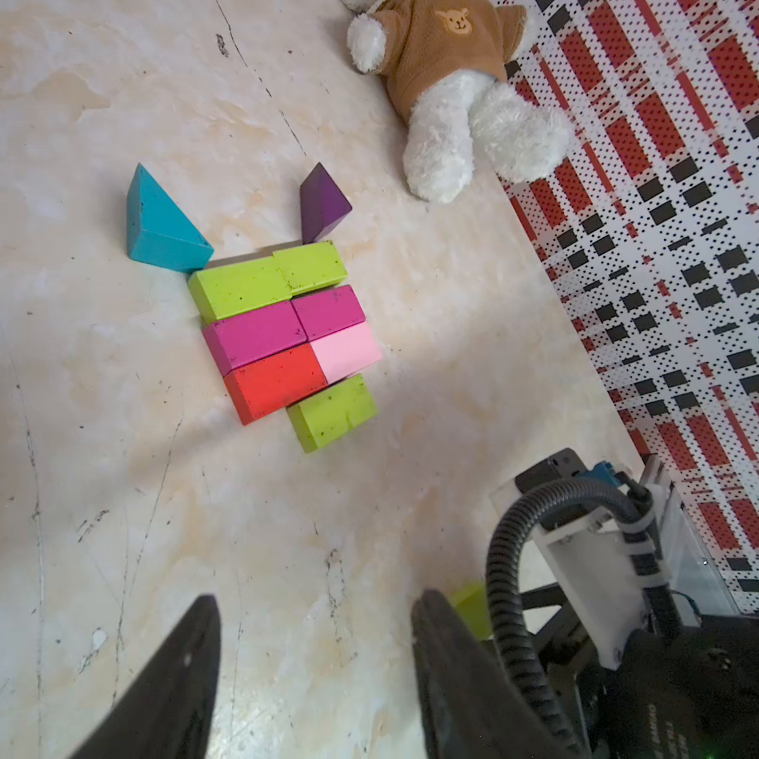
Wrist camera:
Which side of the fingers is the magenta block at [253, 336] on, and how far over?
left: 3.8 cm

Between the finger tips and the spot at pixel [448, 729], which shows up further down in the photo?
the spot at pixel [448, 729]

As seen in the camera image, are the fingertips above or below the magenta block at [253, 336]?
below

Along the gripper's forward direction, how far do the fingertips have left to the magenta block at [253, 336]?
17.8 cm

